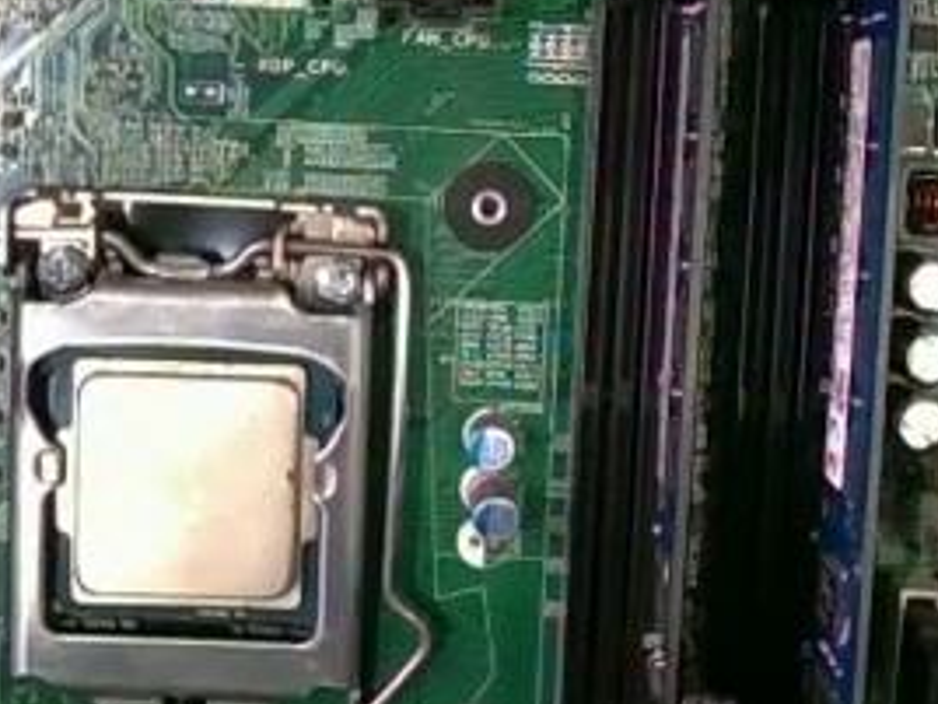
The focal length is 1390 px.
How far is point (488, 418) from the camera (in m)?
0.187
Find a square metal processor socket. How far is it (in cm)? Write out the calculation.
Pixel: (187, 502)
Edge pixels: (182, 362), (182, 604)
Apparent size = 604 - 362 = 242 px
True size ≈ 3.2 cm
Distance = focal length × true size / apparent size = 1390 × 3.2 / 242 = 18.4 cm
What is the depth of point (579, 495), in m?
0.186
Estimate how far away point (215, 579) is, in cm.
18.3
